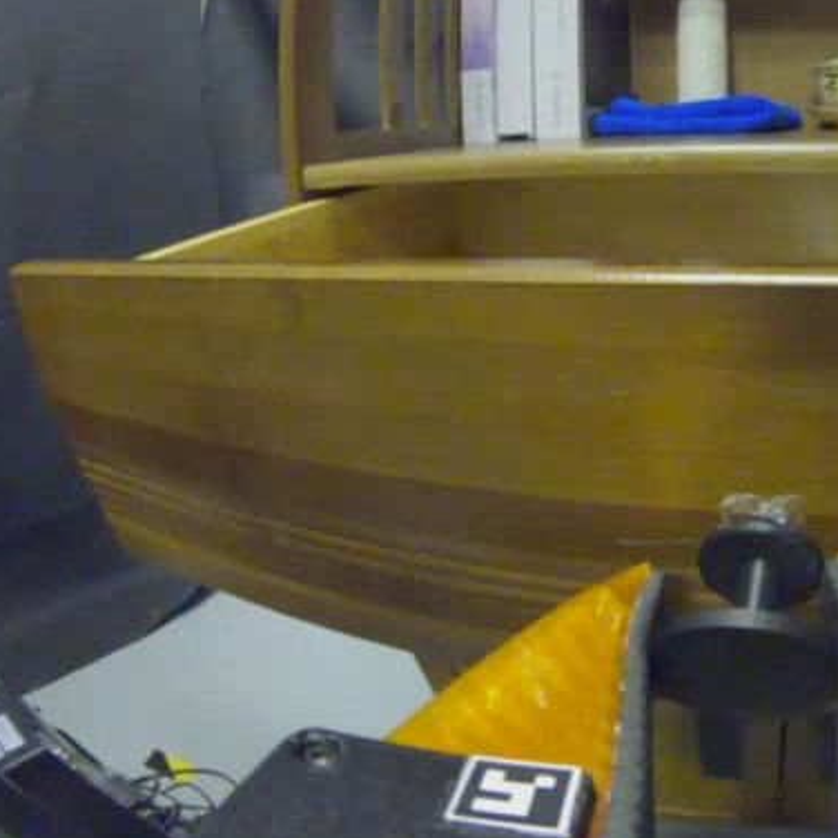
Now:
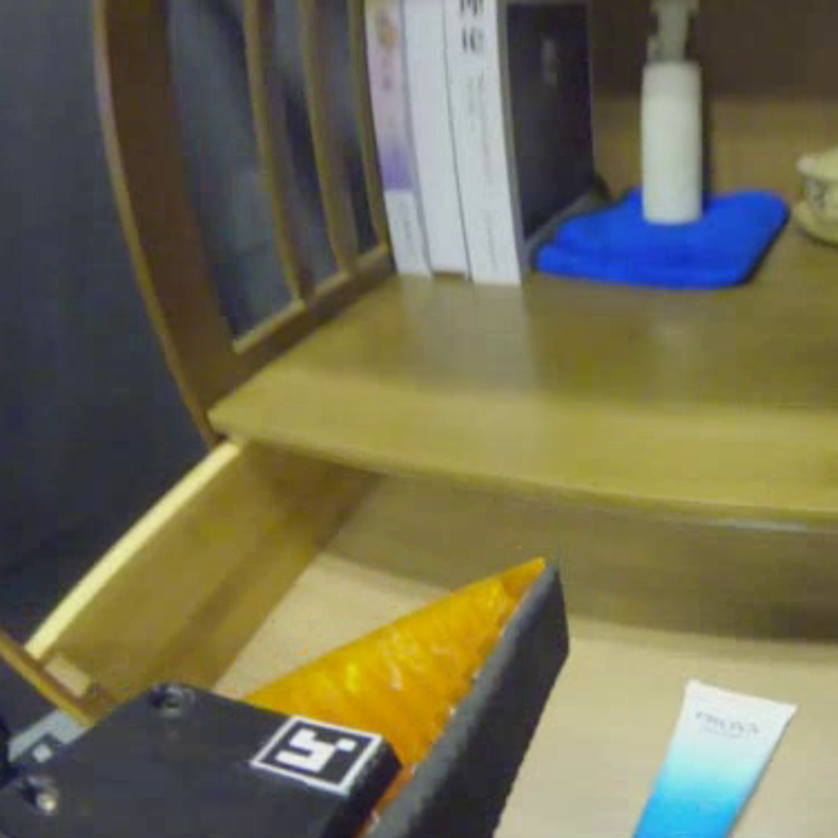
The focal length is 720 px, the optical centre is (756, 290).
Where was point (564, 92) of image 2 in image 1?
[614, 14]
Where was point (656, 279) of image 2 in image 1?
[699, 126]
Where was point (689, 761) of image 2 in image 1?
hidden
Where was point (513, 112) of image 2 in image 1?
[585, 3]
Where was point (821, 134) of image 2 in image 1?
[826, 50]
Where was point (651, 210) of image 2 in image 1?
[688, 98]
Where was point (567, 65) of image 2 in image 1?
out of view
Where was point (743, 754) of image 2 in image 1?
hidden
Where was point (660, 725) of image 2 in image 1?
hidden
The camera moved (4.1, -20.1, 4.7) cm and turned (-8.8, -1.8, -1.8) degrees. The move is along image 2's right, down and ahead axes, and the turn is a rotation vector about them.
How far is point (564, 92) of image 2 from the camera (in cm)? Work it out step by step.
Same point in image 1: (614, 14)
Lens distortion: too large to triangulate
Depth ≈ 47.8 cm
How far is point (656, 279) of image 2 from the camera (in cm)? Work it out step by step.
Same point in image 1: (699, 126)
Lens distortion: too large to triangulate
Depth ≈ 43.0 cm
